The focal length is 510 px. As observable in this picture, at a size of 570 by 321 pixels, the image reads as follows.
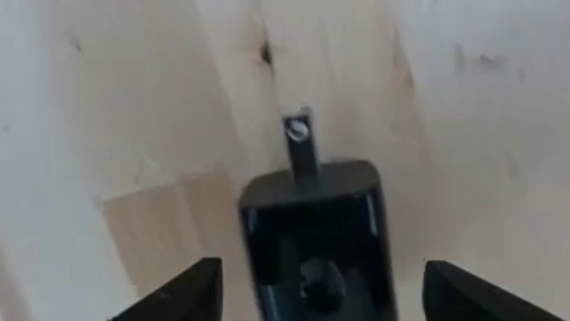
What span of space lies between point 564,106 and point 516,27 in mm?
24

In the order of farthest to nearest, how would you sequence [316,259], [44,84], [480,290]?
[44,84]
[316,259]
[480,290]

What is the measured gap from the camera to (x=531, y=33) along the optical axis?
12.5 centimetres

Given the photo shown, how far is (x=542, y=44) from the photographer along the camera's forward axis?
0.126 meters

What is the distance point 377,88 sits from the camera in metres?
0.130

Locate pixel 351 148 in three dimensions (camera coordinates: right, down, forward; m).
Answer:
(0.017, -0.003, 0.134)

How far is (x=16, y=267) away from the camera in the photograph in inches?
5.75

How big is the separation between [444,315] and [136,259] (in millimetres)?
88

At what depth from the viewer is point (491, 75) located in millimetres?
128

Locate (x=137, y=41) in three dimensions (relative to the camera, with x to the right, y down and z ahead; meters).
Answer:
(-0.038, -0.030, 0.131)

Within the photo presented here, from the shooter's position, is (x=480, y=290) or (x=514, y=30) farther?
(x=514, y=30)

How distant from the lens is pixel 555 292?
0.454 feet

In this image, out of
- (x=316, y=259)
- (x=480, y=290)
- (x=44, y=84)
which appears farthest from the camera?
(x=44, y=84)

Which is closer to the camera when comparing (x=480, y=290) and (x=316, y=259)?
(x=480, y=290)

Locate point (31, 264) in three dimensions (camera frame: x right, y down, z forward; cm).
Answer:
(-7.5, 3.0, 14.6)

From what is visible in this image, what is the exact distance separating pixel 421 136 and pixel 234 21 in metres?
0.056

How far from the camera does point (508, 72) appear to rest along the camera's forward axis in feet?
0.419

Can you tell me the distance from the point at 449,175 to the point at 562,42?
0.041 metres

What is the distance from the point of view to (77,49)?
13.2 cm

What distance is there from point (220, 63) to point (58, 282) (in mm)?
81

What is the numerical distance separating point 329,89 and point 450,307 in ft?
0.206

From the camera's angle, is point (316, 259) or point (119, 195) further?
point (119, 195)

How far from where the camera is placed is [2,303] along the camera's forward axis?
0.149 m
